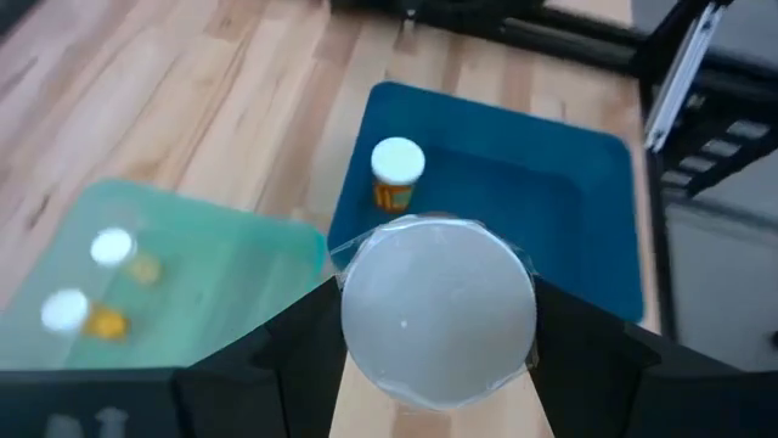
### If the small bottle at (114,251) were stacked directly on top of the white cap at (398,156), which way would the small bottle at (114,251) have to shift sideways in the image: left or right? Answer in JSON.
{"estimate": "right"}

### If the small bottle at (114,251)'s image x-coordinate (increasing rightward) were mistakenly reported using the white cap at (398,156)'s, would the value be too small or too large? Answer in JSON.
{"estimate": "too large"}

